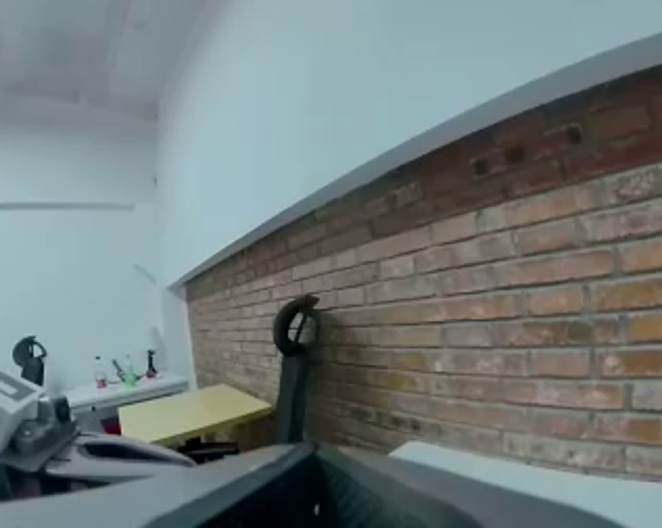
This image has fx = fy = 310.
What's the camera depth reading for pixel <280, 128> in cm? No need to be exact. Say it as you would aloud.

ninety-two centimetres

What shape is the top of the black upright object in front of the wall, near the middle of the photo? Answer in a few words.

A curved ring or hook

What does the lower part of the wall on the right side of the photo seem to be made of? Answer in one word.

Brick

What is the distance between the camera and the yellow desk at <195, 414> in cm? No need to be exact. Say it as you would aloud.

one hundred sixteen centimetres

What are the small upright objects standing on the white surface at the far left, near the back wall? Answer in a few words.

Small bottles

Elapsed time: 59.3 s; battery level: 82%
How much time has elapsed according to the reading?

The elapsed time is 59.3 s.

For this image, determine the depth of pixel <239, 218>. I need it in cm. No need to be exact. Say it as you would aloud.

one hundred fourteen centimetres

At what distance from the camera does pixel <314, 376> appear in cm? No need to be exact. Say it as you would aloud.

one hundred three centimetres

